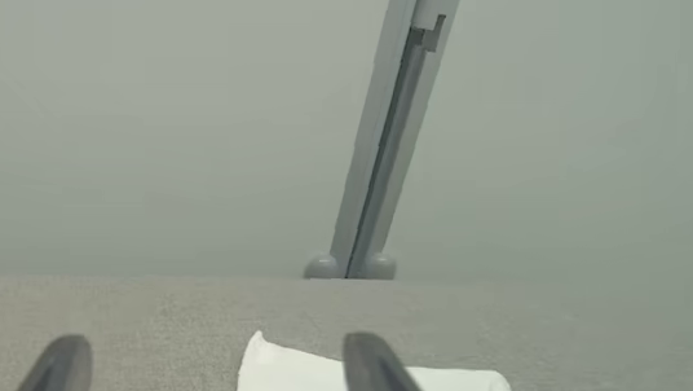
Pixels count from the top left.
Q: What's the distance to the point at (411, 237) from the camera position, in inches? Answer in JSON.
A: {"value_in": 31.0}
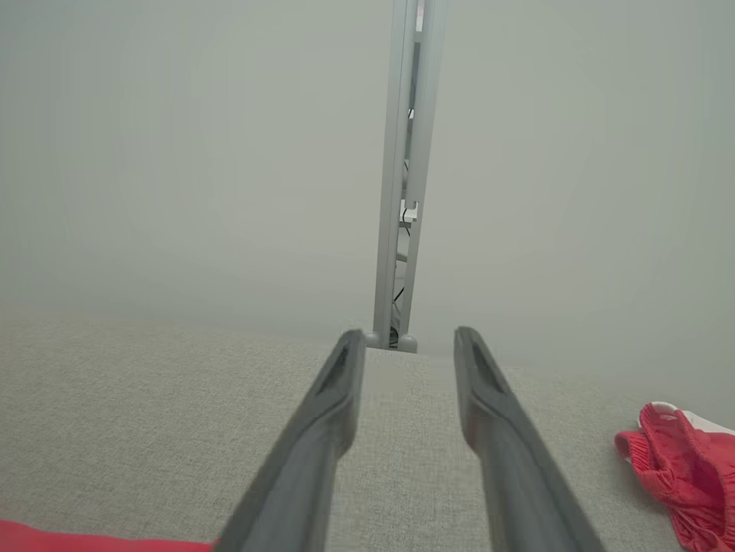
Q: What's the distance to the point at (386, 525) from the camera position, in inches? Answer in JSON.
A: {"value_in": 9.1}
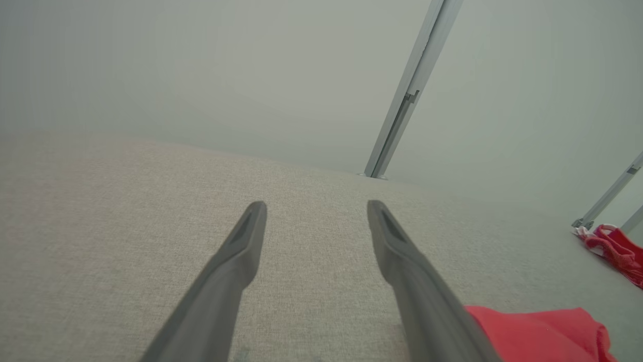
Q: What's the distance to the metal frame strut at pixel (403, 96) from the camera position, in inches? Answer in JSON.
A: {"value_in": 26.3}
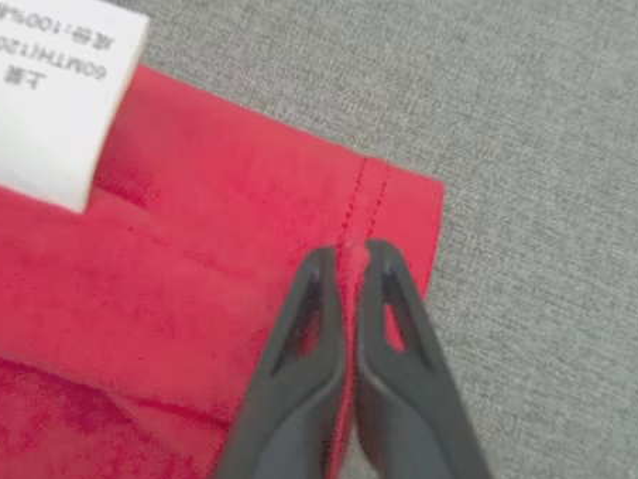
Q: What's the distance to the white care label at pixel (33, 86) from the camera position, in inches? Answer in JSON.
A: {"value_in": 3.8}
